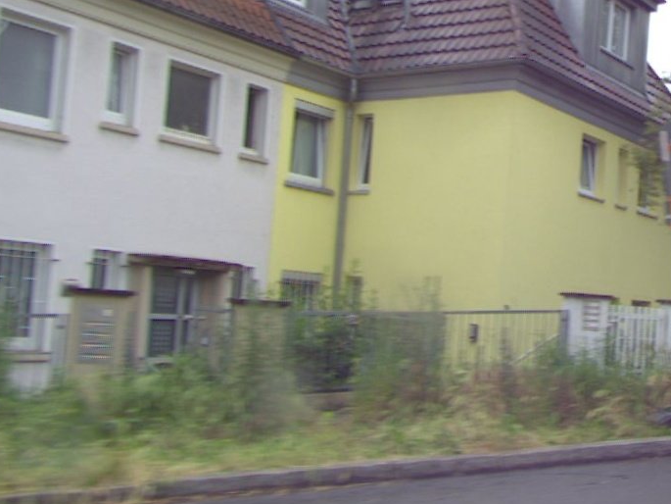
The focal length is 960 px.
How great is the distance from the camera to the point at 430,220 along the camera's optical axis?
17337 mm

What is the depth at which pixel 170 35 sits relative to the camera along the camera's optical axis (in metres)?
16.2

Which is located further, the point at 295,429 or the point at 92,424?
the point at 295,429

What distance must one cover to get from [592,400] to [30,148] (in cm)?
898

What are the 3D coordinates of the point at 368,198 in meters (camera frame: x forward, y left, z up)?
(18.41, -0.65, 0.95)

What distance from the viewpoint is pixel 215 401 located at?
874cm

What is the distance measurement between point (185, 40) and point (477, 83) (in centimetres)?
479

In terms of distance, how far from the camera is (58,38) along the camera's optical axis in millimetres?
14999

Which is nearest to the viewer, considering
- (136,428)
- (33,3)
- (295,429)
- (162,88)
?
(136,428)

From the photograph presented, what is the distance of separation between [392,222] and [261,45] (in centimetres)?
370

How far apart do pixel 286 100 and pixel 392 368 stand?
30.9 ft

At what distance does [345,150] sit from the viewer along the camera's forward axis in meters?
18.9

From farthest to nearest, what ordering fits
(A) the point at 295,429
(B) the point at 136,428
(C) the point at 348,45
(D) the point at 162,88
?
(C) the point at 348,45
(D) the point at 162,88
(A) the point at 295,429
(B) the point at 136,428

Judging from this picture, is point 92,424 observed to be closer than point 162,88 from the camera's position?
Yes

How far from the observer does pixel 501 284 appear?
1644cm

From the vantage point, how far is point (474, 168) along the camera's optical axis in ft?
55.0

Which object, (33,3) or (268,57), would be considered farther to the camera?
(268,57)

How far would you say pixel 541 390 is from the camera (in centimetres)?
897

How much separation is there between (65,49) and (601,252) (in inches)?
405

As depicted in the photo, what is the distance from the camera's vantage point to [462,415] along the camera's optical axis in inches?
327

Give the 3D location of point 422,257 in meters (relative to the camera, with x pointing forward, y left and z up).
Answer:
(17.41, -1.57, -0.09)

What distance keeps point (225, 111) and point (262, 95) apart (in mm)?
887

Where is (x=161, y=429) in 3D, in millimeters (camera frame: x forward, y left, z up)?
(8010, 1305, -1336)
